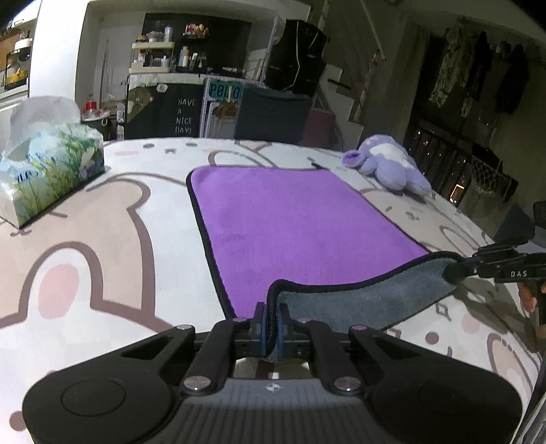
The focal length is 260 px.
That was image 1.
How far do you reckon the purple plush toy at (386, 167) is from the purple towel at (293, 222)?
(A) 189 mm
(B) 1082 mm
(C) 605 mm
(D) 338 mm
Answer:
D
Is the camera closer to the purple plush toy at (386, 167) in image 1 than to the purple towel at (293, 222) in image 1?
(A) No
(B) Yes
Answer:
A
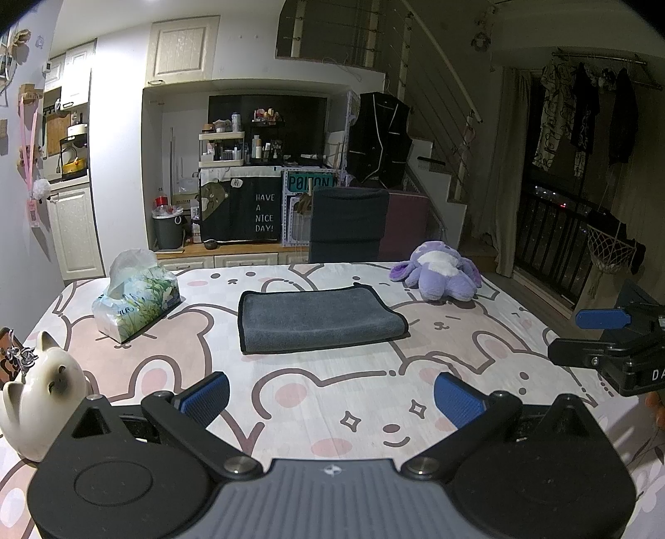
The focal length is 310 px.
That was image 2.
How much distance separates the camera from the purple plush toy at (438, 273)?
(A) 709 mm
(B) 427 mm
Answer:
A
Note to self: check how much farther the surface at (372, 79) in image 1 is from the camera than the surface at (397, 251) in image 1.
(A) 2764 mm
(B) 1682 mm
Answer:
B
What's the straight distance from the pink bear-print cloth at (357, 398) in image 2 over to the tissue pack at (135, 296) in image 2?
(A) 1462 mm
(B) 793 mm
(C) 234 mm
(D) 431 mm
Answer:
D
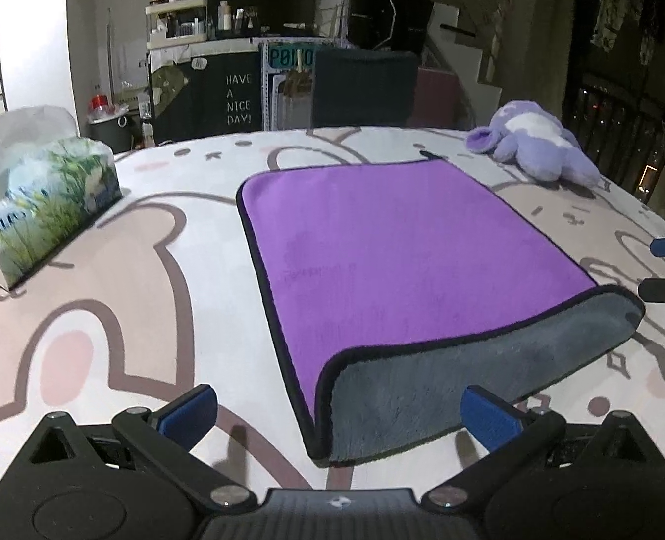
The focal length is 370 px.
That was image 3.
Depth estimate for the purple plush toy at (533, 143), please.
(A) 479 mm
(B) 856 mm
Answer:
A
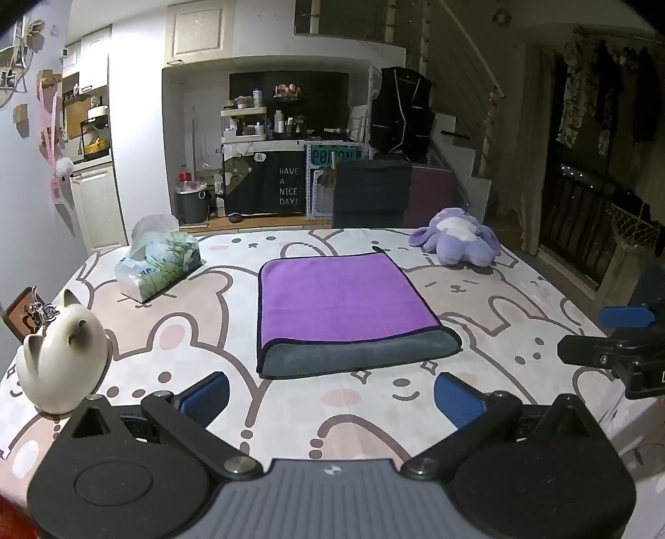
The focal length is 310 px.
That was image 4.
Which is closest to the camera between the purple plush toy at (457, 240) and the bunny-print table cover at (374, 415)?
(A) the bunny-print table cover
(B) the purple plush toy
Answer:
A
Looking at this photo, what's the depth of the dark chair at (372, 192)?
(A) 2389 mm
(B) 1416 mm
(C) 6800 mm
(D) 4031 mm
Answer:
B
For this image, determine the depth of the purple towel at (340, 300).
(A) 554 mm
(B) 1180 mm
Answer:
A
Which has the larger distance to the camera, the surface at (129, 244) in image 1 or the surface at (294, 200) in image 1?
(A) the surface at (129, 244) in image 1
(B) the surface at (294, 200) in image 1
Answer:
B
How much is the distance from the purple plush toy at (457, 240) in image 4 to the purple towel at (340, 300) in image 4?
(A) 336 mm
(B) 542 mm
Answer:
A
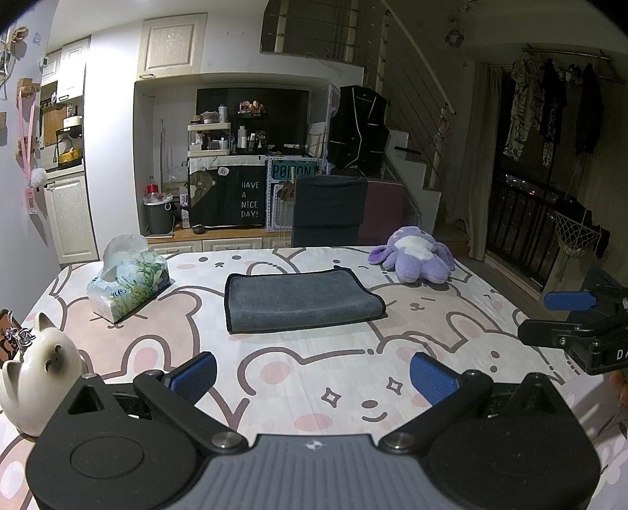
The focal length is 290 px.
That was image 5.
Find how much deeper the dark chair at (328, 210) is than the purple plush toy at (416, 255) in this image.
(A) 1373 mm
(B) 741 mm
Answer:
B
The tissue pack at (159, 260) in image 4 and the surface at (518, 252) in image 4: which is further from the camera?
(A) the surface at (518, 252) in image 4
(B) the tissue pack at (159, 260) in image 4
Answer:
A
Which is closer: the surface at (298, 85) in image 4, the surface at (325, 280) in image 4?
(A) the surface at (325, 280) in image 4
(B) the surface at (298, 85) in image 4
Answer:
A
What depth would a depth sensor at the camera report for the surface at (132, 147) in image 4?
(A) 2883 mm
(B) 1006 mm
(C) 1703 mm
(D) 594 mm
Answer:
C
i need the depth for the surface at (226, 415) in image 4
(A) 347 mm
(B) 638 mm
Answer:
A
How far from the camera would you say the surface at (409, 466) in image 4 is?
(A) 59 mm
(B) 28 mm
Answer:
A
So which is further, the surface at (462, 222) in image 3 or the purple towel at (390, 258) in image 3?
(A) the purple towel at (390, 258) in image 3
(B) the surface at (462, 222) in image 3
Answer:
B
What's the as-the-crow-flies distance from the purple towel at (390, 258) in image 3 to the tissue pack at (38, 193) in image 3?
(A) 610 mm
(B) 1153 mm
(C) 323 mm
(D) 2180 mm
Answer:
C
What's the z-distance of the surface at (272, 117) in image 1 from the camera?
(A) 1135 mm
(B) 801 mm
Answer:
A
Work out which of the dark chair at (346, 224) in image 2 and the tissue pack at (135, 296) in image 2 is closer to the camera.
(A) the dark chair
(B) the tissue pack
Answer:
B
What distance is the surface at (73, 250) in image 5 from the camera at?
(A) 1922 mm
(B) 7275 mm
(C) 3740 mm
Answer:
A
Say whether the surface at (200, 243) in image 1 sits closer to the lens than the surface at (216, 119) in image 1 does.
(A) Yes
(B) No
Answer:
A
